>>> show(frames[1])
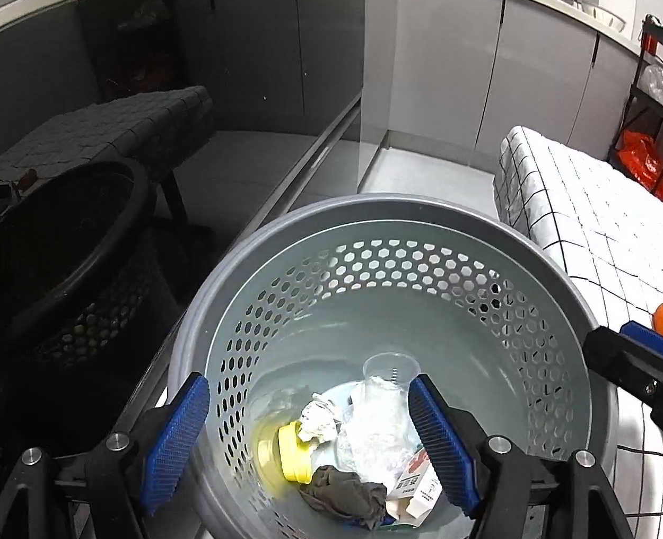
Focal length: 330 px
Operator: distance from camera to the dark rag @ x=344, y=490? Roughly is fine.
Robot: 0.27 m
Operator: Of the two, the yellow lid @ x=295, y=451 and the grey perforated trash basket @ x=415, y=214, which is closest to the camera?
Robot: the grey perforated trash basket
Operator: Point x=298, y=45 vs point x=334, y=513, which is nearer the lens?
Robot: point x=334, y=513
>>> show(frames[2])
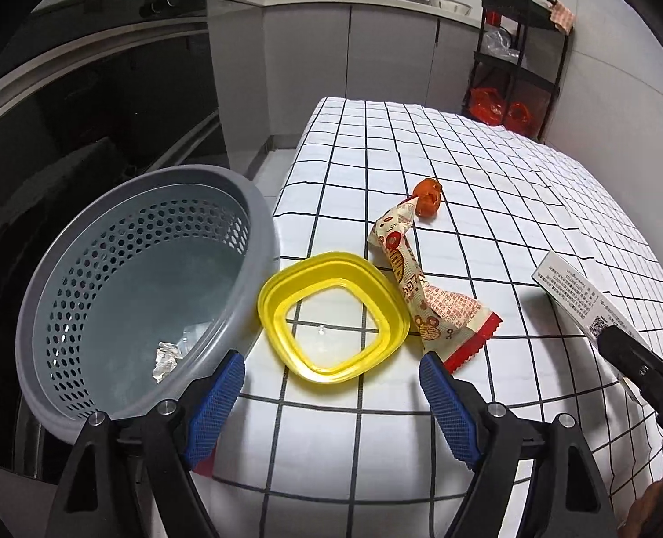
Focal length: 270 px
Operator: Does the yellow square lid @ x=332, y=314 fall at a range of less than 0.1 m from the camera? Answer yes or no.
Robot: no
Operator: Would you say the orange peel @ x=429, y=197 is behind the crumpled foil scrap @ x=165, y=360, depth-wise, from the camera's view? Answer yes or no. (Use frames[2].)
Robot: no
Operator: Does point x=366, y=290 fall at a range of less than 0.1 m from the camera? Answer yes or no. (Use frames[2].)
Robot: no
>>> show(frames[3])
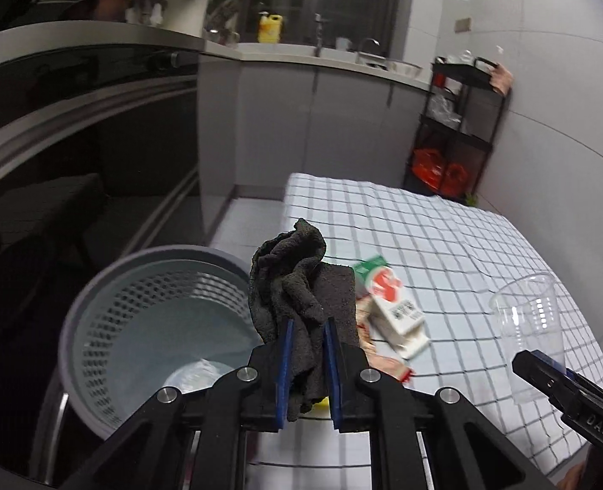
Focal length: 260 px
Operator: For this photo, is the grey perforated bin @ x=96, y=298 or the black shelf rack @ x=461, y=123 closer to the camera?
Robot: the grey perforated bin
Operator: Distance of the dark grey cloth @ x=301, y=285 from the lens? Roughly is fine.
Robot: 0.12 m
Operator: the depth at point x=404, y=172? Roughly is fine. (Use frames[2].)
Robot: 0.27 m
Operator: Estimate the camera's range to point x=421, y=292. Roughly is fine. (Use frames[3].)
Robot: 0.34 m
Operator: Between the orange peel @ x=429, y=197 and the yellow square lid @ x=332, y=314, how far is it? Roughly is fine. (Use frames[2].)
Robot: 0.13 m
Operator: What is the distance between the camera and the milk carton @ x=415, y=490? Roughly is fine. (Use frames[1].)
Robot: 0.24 m
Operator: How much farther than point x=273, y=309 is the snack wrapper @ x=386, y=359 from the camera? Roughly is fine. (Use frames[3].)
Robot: 0.09 m
